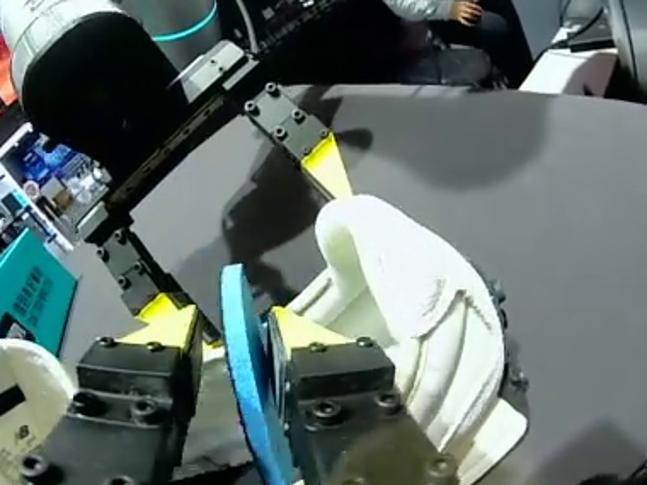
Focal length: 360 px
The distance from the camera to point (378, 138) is 39 cm.
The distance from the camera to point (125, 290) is 16 cm.
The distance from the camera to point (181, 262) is 42 cm.
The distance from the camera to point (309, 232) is 33 cm.
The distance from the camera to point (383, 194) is 31 cm.
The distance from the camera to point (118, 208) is 17 cm.
